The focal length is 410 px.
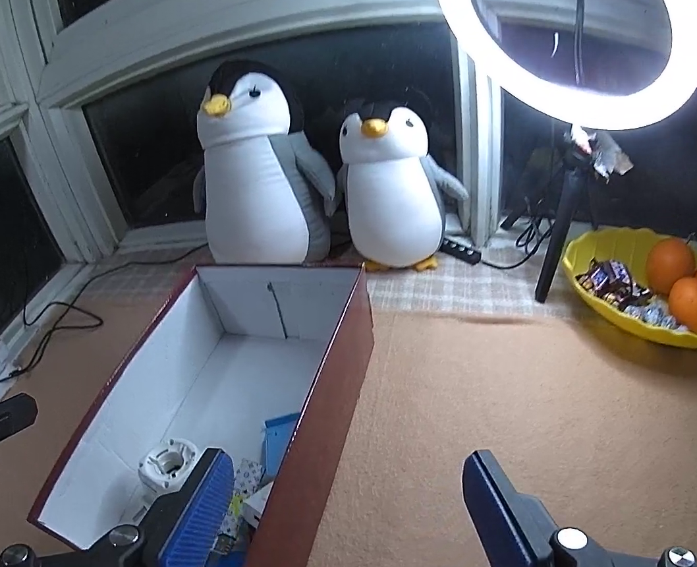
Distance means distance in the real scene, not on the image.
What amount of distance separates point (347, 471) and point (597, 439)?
0.230m

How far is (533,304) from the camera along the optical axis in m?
0.452

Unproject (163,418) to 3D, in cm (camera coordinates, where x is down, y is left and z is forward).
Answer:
(13.2, 19.0, 36.9)

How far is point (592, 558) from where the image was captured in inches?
2.26

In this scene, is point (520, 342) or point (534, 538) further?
point (520, 342)

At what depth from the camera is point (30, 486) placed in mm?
322

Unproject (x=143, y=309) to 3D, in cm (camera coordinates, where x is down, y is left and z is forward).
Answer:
(3.0, 30.8, 56.0)

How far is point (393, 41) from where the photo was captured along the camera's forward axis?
18.55 inches

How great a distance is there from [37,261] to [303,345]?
0.611 meters

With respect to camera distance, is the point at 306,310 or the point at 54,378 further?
the point at 54,378

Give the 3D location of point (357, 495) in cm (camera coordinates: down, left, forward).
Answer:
(17.0, -0.7, 29.7)

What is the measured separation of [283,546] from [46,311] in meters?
0.666

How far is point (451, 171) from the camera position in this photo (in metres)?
0.563

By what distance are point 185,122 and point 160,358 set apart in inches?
16.72

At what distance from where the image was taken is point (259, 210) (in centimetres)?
50.3

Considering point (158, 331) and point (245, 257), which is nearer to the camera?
point (158, 331)

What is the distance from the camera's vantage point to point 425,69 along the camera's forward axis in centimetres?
48.5

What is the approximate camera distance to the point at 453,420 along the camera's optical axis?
343 mm

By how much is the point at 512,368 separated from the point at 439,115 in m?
0.350

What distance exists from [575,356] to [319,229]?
35.5 centimetres

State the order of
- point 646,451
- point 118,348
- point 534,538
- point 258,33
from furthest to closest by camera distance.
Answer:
point 118,348 → point 258,33 → point 646,451 → point 534,538

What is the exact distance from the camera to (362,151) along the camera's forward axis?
467 mm

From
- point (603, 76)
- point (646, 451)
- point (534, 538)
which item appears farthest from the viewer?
point (603, 76)
